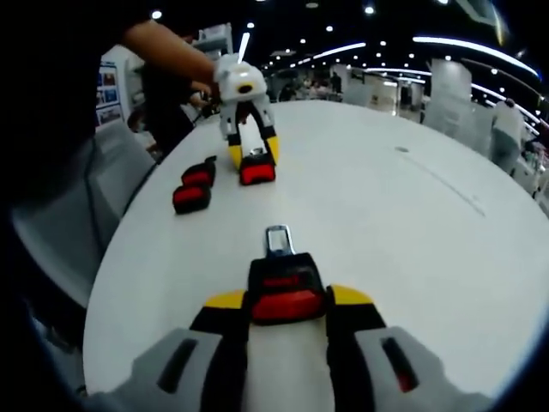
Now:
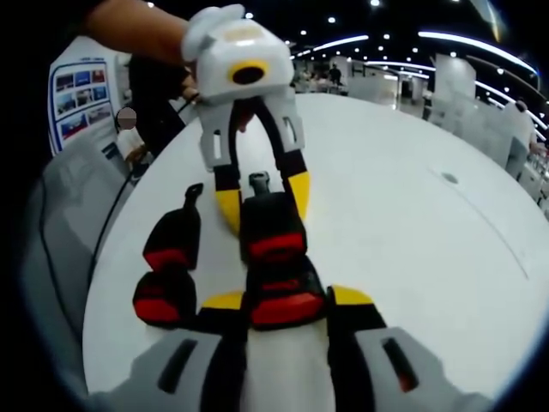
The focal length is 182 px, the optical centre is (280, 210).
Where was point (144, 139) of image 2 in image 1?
[156, 139]
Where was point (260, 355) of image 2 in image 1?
[243, 216]
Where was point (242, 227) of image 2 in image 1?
[241, 163]
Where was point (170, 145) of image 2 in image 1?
[185, 139]
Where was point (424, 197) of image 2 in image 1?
[370, 158]
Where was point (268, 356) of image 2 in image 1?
[248, 216]
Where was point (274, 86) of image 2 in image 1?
[258, 94]
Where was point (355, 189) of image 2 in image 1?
[316, 154]
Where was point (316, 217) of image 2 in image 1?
[286, 165]
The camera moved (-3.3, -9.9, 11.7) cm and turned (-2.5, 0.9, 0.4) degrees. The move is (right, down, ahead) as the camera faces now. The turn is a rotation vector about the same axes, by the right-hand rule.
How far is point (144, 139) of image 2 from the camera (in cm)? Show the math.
Same point in image 1: (156, 139)
Lens distortion: too large to triangulate
Depth by eye: about 82.0 cm
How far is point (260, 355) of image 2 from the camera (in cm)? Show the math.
Same point in image 1: (243, 216)
Lens distortion: too large to triangulate
Depth by eye: about 9.2 cm
